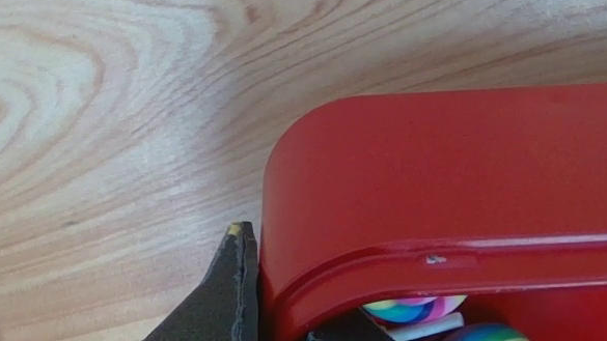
the spot at pixel [237, 136] camera distance ... 188 mm
red box (x, y) ... [605, 160]
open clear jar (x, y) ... can't see any open clear jar
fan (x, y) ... no fan in view
